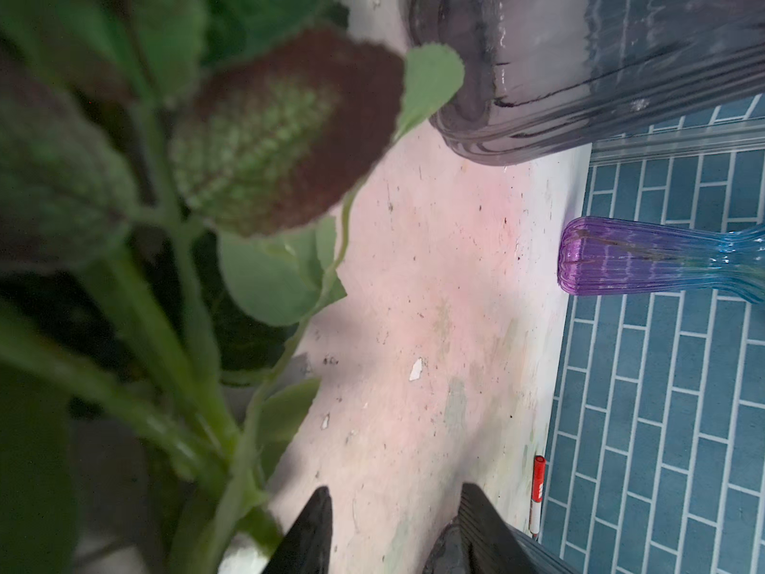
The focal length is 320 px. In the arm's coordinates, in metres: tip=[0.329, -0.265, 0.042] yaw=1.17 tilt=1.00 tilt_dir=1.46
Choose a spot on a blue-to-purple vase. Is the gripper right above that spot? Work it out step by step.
Blue-to-purple vase: at (618, 256)
Spot straight below the gripper: (316, 460)
Offset right in the image ≈ 0.440 m
Offset up in the image ≈ 0.045 m
Image right, in the arm's axes = (cos(yaw), sin(yaw)) = (cos(1.17), sin(1.17)) = (0.390, 0.921)
Image up, in the arm's axes = (-sin(yaw), cos(yaw)) = (-0.921, 0.390)
Move = offset right × image right + offset up × image up = 0.440 × (0.390, 0.921) + 0.045 × (-0.921, 0.390) = (0.130, 0.423) m
Goal = tip + move = (0.329, -0.265) + (0.130, 0.423) = (0.459, 0.158) m
Length of the move = √(0.130² + 0.423²) = 0.443 m
Lined up (within 0.02 m)? 0.443 ≥ 0.02, so no
